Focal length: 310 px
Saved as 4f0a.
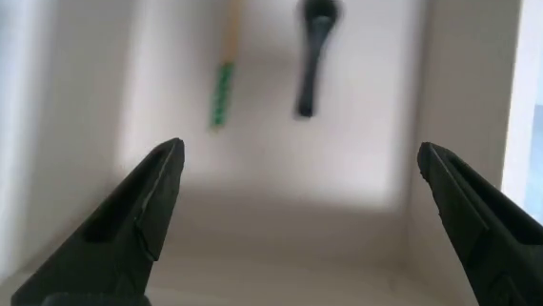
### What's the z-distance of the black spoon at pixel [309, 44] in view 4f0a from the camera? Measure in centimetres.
Roughly 35 cm.

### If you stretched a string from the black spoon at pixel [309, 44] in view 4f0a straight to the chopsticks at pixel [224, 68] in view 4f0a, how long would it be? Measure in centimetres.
10 cm or so.

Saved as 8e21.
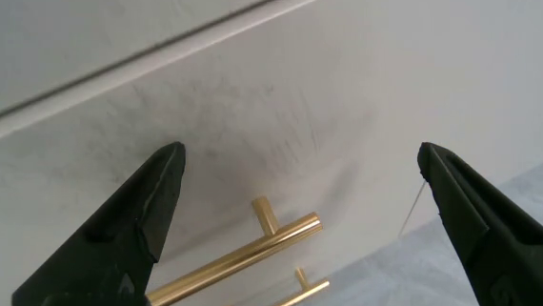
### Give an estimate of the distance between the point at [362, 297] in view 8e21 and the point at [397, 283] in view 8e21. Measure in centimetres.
About 7 cm apart.

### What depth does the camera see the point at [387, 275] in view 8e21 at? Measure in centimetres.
55 cm or so.

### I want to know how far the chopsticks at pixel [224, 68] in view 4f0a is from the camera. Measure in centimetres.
Depth: 35 cm.

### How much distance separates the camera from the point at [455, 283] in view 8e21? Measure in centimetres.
Depth: 51 cm.

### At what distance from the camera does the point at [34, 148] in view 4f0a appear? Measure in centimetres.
About 22 cm from the camera.

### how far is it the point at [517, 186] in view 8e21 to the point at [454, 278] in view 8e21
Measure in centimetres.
Roughly 23 cm.

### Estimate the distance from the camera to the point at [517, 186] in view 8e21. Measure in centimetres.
Approximately 58 cm.

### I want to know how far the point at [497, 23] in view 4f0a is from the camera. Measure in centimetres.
About 24 cm from the camera.

